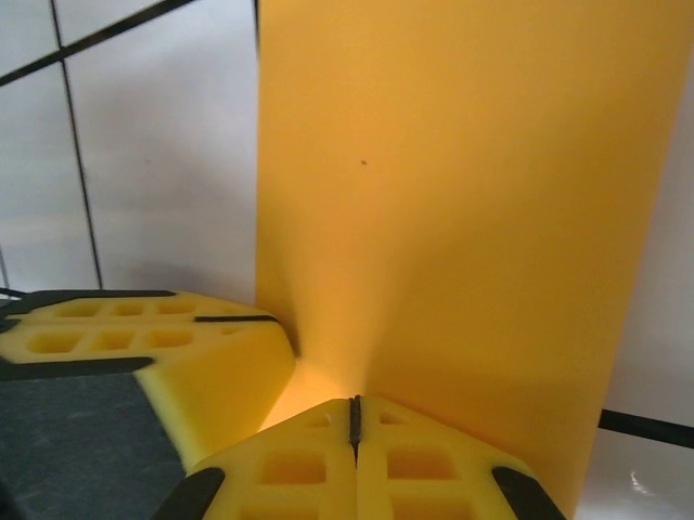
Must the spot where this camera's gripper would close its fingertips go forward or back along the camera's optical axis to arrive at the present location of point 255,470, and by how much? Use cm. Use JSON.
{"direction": "back", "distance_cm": 2.8}

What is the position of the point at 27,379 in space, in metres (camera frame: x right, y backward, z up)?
(-0.059, -0.078, -0.021)

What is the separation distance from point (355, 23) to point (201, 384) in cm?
8.4

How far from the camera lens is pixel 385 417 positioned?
81 mm

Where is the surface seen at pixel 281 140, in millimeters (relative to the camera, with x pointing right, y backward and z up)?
(-17, -109, 32)

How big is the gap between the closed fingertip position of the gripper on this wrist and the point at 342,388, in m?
0.018

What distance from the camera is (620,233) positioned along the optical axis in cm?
7.1

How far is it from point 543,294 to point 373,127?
0.049 meters

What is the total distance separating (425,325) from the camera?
0.093m

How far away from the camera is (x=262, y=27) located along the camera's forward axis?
10.5cm

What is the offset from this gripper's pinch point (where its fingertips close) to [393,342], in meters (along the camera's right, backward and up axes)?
(0.009, -0.006, 0.016)

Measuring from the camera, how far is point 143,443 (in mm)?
87

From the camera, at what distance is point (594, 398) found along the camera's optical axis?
7.8 cm

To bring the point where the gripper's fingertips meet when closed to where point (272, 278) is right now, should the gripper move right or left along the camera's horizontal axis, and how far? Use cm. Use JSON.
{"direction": "left", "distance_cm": 2.3}

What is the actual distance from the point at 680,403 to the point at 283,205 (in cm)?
9.2

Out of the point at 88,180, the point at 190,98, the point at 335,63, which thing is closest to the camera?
the point at 335,63

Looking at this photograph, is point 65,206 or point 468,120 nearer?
point 468,120

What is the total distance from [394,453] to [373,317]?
0.036m

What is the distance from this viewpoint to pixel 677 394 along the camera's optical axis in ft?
0.239

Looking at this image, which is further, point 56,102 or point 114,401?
point 56,102

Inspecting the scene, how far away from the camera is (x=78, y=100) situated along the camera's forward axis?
0.157 m

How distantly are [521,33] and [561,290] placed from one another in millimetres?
46

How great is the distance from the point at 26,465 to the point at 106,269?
0.101m

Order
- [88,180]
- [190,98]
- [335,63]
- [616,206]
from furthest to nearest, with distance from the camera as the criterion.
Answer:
[88,180] > [190,98] > [335,63] > [616,206]

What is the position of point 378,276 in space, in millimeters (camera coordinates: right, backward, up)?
(7, -98, -3)

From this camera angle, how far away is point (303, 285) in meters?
0.112

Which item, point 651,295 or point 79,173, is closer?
point 651,295
